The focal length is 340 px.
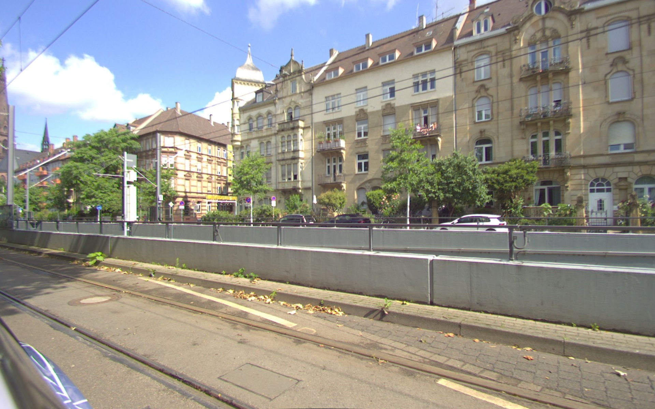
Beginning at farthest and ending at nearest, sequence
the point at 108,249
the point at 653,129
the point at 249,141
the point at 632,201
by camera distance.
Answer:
the point at 249,141 → the point at 653,129 → the point at 632,201 → the point at 108,249

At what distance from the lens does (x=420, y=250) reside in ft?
41.9

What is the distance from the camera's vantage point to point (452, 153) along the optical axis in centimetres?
3067

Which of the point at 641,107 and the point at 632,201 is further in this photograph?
the point at 641,107

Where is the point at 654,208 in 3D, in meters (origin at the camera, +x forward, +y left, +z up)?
(22.92, -22.39, -0.35)

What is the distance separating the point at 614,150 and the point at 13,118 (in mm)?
37698

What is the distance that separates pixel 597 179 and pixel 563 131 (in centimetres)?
416

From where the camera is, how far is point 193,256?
7939mm

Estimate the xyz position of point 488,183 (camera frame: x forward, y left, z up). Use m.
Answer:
(27.06, -13.22, 1.54)

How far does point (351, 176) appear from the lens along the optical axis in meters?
36.8

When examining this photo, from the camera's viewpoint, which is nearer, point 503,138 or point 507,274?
point 507,274

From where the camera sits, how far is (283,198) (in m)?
42.3

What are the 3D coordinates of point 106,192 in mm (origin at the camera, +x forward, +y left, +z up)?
(53333, 33778, 1730)

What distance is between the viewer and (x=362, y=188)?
36160mm

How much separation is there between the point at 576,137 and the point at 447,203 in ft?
35.5

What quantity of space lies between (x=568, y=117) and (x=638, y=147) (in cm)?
460

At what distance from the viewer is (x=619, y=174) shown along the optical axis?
945 inches

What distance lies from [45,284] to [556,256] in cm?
1373

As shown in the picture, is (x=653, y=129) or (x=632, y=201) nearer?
(x=632, y=201)

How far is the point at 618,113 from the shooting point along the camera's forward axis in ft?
78.8

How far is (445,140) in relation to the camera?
31.0m

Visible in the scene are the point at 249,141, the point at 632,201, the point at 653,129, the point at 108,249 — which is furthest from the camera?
the point at 249,141

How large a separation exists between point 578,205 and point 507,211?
631 cm
